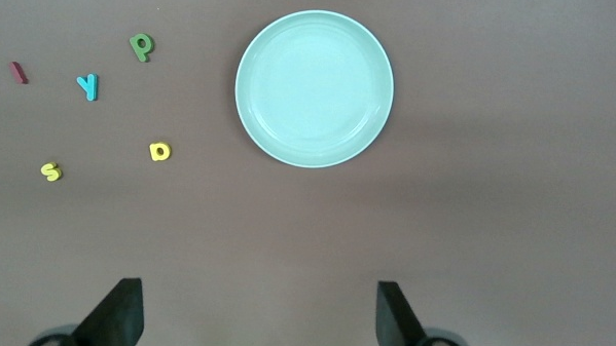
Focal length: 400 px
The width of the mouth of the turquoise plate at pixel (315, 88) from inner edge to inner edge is 7.4 inches.
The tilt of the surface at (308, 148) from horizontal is 24°.
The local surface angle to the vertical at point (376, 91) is 55°.
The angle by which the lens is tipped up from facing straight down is 21°.
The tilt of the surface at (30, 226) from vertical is 90°.
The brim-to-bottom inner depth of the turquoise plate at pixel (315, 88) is 0.8 inches.
